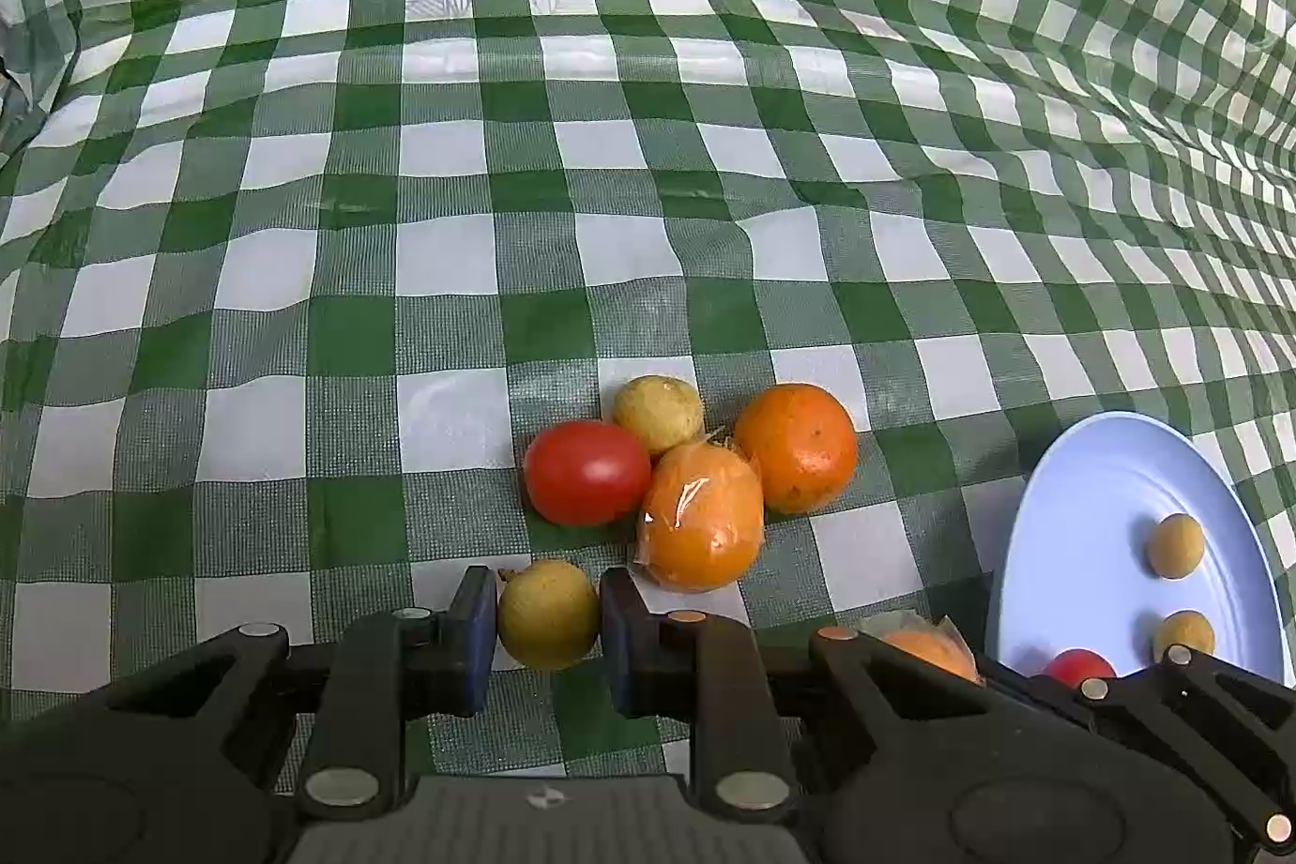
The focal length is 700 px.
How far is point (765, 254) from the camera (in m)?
0.239
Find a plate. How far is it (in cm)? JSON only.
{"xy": [1088, 503], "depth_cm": 20.4}
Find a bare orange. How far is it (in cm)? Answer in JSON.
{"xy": [799, 448], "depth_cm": 18.6}
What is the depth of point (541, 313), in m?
0.218
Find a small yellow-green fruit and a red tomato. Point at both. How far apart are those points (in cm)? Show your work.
Small yellow-green fruit: at (548, 613), depth ≈ 13.5 cm
Red tomato: at (587, 472), depth ≈ 17.8 cm
Offset across the image ≈ 2.6 cm
Depth offset = 17.8 − 13.5 = 4.3 cm
Straight-line distance = √(offset across the image² + depth offset²) = √(2.6² + 4.3²) = 5.0 cm
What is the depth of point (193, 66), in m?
0.267
